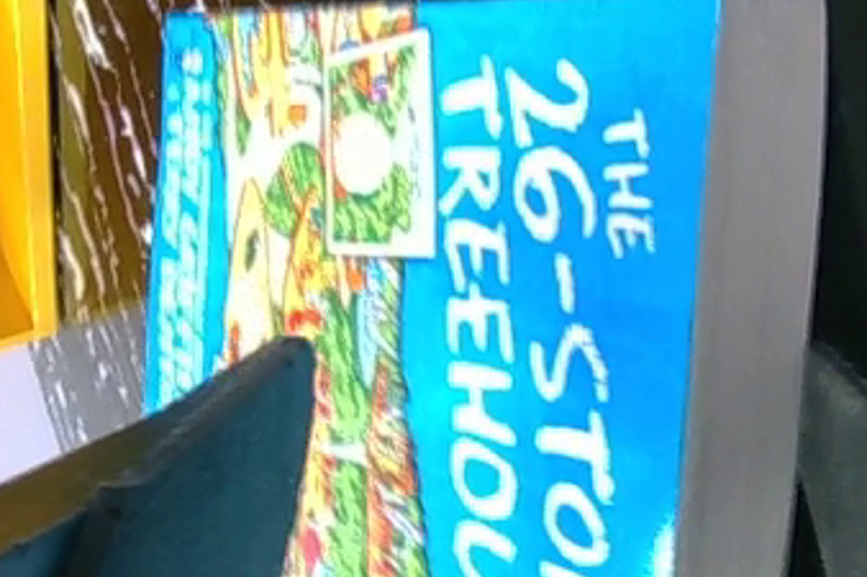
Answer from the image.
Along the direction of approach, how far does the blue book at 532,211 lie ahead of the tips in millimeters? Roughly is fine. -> roughly 13 millimeters
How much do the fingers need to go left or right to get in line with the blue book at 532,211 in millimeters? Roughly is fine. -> 2 millimeters to the left
